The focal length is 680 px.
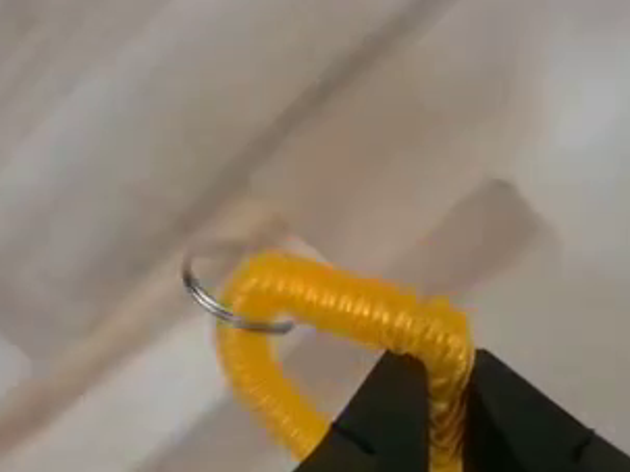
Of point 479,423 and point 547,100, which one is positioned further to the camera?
point 547,100

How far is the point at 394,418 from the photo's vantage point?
7.8 centimetres

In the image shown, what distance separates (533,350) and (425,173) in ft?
0.229

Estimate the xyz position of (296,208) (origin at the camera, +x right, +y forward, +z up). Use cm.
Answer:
(-0.5, 20.2, 0.8)

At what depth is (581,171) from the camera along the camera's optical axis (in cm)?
19.3

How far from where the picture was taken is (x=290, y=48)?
0.188 meters

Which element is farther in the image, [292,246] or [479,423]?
[292,246]

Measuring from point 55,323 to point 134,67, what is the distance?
8.3cm

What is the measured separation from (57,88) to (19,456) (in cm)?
12.3

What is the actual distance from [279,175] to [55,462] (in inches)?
4.94

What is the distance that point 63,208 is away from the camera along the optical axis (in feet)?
0.673

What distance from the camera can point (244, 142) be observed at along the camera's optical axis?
0.645ft

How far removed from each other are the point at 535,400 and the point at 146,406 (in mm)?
168

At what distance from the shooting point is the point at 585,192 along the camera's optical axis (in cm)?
19.5

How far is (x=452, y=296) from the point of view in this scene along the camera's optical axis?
0.208m

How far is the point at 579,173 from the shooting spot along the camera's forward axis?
0.194 metres

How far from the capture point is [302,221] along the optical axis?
0.203 meters

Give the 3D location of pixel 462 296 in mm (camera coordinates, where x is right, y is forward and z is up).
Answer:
(47, 208, -19)

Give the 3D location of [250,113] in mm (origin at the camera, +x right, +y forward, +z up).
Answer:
(-17, 194, 34)

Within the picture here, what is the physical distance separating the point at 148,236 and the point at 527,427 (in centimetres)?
15.3
